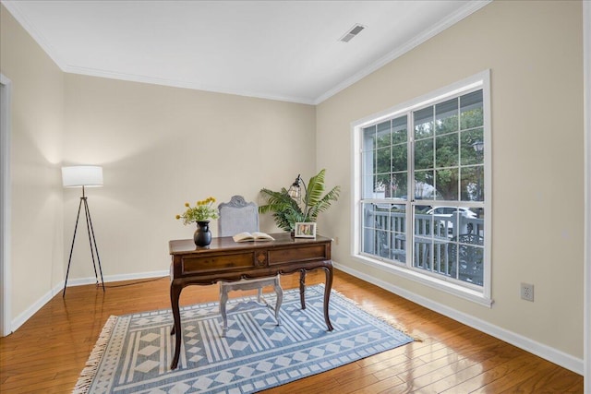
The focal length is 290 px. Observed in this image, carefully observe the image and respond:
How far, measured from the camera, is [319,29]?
9.48 feet

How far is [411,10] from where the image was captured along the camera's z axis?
260 cm

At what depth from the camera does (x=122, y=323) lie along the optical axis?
8.71 feet

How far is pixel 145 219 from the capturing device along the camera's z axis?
4098 millimetres

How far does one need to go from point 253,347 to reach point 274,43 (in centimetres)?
295

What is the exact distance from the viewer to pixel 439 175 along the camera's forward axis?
9.84ft

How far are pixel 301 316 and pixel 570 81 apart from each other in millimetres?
2715

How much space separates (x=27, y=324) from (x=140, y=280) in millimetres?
1378

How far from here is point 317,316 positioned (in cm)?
279

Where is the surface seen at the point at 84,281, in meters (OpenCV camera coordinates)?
(-2.72, 1.10, 3.80)

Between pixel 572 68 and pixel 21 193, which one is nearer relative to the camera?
pixel 572 68

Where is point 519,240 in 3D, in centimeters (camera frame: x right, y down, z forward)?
(171, 33, 225)

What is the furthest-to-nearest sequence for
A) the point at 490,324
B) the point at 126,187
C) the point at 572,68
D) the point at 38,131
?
1. the point at 126,187
2. the point at 38,131
3. the point at 490,324
4. the point at 572,68

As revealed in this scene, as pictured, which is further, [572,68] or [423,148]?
[423,148]

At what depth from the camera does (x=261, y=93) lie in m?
4.76

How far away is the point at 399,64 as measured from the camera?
131 inches

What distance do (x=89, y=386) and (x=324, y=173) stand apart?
3730 millimetres

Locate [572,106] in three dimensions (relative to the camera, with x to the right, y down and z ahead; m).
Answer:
(1.83, -0.60, 1.94)

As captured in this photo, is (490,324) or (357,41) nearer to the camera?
(490,324)

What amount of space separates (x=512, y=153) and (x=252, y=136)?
3.48 m

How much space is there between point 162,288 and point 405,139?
3452 millimetres

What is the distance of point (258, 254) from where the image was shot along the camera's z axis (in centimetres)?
224

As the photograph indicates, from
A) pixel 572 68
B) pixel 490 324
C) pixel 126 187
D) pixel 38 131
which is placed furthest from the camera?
pixel 126 187
